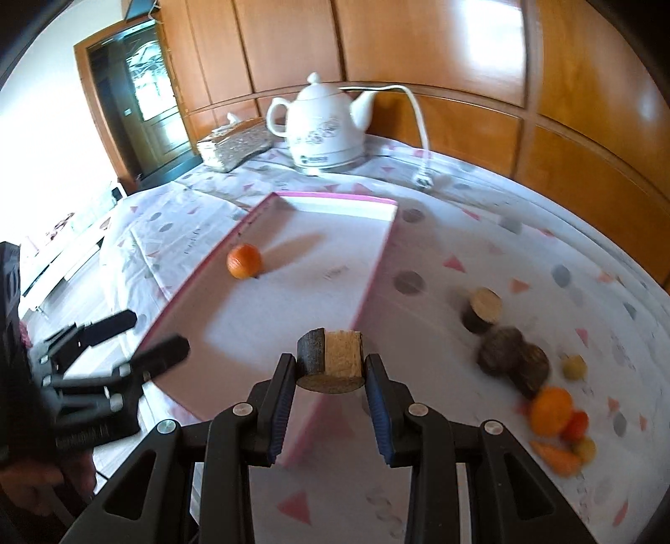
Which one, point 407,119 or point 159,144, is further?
point 159,144

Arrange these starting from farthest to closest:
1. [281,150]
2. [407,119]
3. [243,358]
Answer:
[281,150]
[407,119]
[243,358]

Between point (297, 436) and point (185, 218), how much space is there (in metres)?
0.448

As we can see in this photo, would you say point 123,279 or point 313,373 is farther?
point 123,279

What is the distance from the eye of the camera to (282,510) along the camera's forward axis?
0.130 meters

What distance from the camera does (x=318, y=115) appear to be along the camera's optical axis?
363mm

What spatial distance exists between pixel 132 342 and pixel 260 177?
381 mm

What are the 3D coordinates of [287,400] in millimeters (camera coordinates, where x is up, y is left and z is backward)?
(-42, 16, -92)

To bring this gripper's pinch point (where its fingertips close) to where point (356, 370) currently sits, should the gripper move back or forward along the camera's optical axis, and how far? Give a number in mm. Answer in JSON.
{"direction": "back", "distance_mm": 22}

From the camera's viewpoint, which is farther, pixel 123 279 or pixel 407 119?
pixel 407 119

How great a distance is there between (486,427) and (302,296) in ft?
0.680

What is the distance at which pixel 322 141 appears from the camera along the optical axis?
1.285 ft

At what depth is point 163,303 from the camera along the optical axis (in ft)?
0.905

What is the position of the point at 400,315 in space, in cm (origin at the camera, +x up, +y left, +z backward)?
(-2.2, -6.3, -22.5)

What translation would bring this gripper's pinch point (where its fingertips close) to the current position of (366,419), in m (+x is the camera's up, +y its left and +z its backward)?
(-0.057, -0.026, -0.042)

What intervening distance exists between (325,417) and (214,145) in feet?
2.005

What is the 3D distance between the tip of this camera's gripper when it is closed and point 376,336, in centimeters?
9.4

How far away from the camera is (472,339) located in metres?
0.201

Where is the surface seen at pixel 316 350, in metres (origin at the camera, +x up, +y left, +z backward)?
(-0.025, 0.006, -0.109)

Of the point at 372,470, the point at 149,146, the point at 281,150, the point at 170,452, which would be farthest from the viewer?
the point at 149,146

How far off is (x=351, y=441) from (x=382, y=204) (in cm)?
26.1

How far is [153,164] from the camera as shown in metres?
2.932

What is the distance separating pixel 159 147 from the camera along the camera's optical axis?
9.343 ft

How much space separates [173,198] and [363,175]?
453 mm

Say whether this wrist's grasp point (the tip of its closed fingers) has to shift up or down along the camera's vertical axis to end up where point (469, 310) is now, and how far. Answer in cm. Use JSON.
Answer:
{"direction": "up", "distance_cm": 2.0}

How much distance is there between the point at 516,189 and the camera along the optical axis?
318 mm

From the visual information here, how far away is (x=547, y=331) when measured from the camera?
0.192 meters
